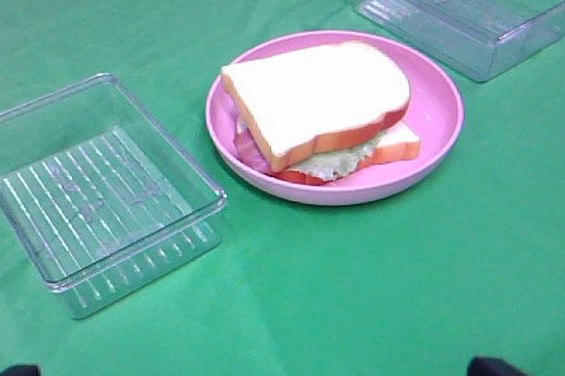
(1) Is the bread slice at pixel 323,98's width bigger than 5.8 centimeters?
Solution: yes
